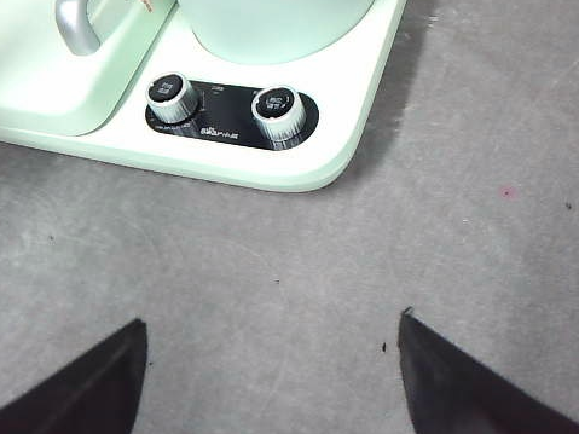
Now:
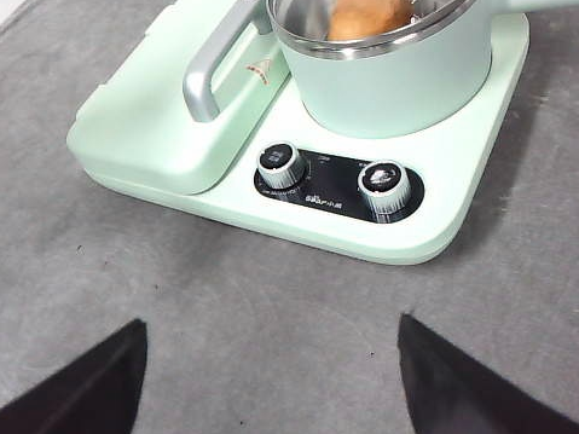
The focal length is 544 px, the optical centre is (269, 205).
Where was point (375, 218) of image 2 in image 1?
[272, 145]
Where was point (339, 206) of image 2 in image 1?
[235, 136]
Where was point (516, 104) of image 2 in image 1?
[407, 25]
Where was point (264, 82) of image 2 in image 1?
[148, 10]
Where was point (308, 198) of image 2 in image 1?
[204, 131]
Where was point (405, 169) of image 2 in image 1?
[298, 94]
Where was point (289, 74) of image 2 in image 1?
[176, 2]
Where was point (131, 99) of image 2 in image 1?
[1, 35]
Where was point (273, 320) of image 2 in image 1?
[178, 260]
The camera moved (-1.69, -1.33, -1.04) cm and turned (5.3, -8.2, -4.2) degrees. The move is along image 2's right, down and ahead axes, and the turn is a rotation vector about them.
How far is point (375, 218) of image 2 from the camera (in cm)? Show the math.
Match in image 1: (272, 145)
Lens distortion: small
With the camera's turn undone = (272, 145) rotated by (-5.3, 8.2, 4.2) degrees = (353, 198)
Shift in x = 353 - 375 = -22 px
Pixels from centre = 353 - 269 = 84 px
Depth = (focal length * move right - pixels from centre * move ahead) / shift = (544 * (-1.69) - 84 * (-1.04)) / (-22) = (-919.36 - (-87.36)) / (-22) = -832 / (-22) = 37.8 cm
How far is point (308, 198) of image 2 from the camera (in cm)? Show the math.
Match in image 1: (204, 131)
Lens distortion: small
With the camera's turn undone = (204, 131) rotated by (-5.3, 8.2, 4.2) degrees = (286, 180)
Shift in x = 286 - 308 = -22 px
Pixels from centre = 286 - 269 = 17 px
Depth = (focal length * move right - pixels from centre * move ahead) / shift = (544 * (-1.69) - 17 * (-1.04)) / (-22) = (-919.36 - (-17.68)) / (-22) = -901.68 / (-22) = 41.0 cm
